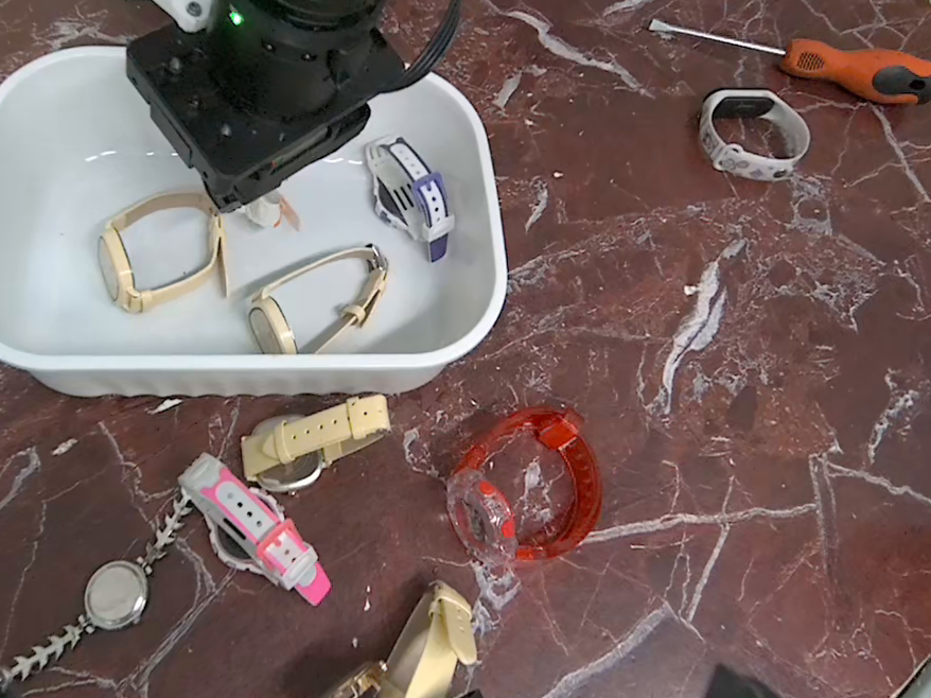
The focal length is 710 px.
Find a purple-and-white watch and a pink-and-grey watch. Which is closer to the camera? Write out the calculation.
Purple-and-white watch: pixel (407, 194), depth ≈ 39.5 cm
Pink-and-grey watch: pixel (261, 525), depth ≈ 29.9 cm
Compare the depths: 29.9 < 39.5
Closer: pink-and-grey watch
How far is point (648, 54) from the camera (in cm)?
49.8
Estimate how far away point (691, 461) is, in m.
0.372
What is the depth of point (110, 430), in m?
0.346
